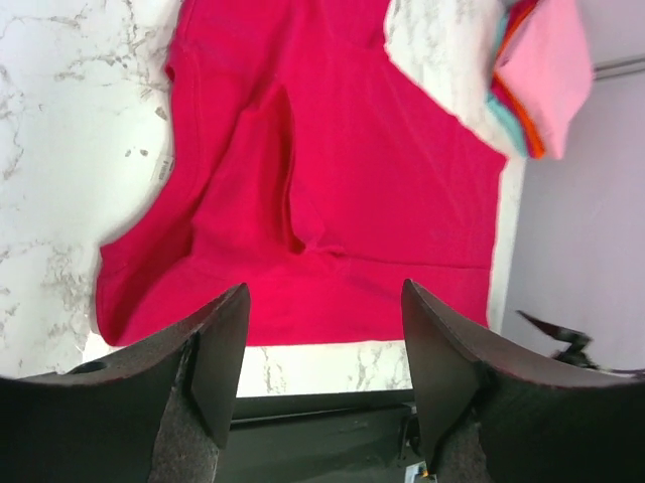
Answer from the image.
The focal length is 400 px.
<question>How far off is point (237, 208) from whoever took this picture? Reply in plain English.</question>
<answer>The camera sees point (237, 208) at a depth of 13.2 inches.</answer>
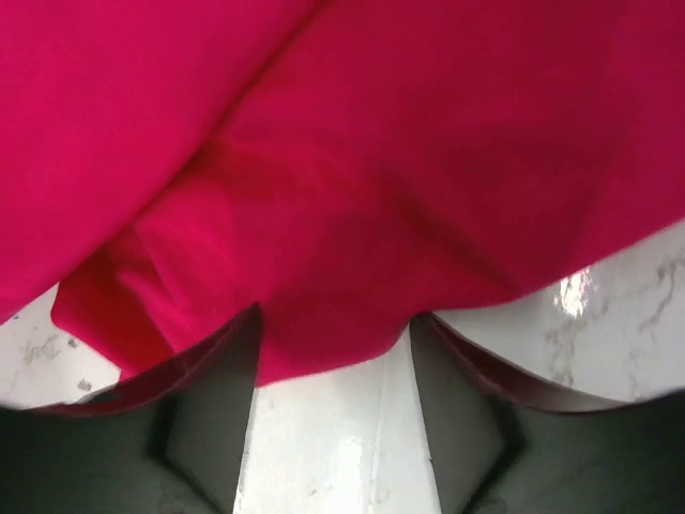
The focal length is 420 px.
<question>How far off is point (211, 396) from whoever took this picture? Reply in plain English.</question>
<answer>The camera sees point (211, 396) at a depth of 3.5 inches.</answer>
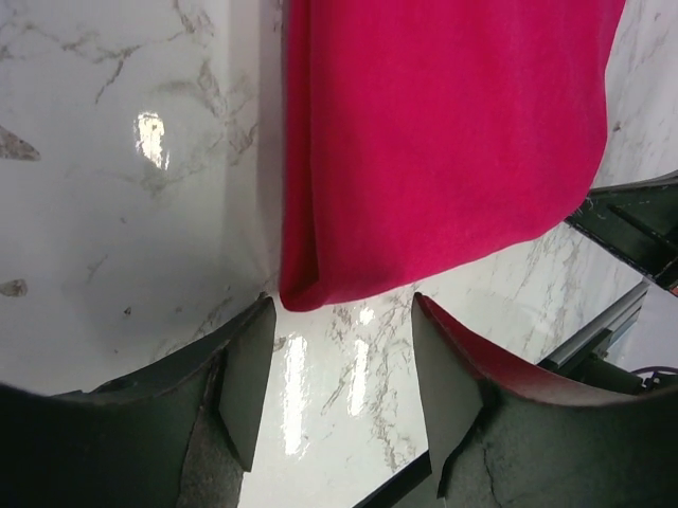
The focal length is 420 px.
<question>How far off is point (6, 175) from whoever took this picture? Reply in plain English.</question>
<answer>The camera sees point (6, 175) at a depth of 3.6 inches.</answer>
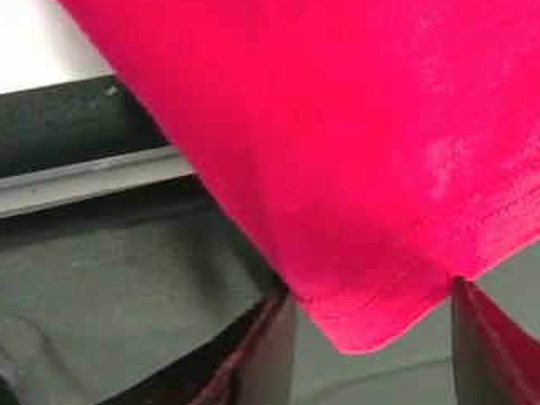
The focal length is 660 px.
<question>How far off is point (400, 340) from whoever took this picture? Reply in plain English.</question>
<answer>The camera sees point (400, 340) at a depth of 6.4 inches.</answer>
